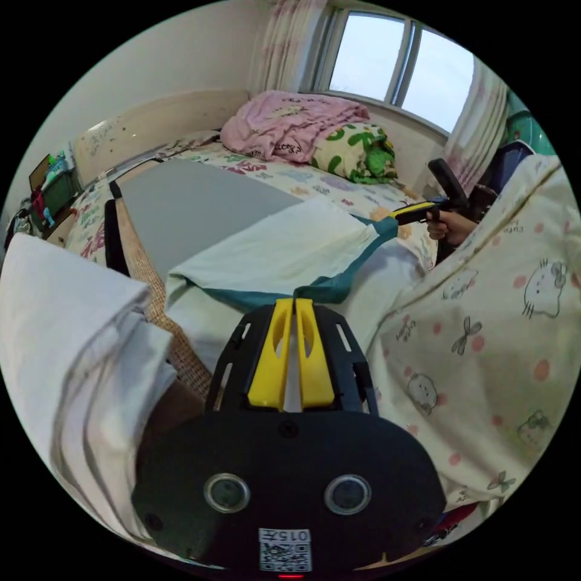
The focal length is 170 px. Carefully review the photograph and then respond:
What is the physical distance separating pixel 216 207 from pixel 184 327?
1.421ft

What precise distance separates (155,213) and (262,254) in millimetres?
497

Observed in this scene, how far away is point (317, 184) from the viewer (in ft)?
2.451

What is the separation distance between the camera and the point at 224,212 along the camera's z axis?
0.498 meters

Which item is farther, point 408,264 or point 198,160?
point 198,160

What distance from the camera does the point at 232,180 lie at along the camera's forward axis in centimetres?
65.1

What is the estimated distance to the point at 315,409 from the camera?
2.38 inches

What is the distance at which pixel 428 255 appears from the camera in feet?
2.129

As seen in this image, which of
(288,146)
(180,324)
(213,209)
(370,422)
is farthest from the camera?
(288,146)

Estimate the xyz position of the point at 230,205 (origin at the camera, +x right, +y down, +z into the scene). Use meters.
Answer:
(-0.219, -0.320, 0.524)

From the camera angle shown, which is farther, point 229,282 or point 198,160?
point 198,160

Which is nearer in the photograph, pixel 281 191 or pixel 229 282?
pixel 229 282

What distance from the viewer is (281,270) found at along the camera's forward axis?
0.387 metres

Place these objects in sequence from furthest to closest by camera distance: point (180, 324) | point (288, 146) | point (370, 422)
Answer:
1. point (288, 146)
2. point (180, 324)
3. point (370, 422)

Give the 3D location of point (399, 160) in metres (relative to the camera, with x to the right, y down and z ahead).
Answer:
(0.949, -1.220, 1.039)

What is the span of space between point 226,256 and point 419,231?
90.8 cm

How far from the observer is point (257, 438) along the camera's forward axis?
4.3cm

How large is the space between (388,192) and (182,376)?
1.396m

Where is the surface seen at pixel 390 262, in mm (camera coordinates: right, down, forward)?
(325, -113, 506)

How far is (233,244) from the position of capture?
415mm

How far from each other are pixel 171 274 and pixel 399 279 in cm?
63.4

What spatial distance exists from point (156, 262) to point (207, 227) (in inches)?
7.06

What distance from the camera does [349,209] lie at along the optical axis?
646 mm
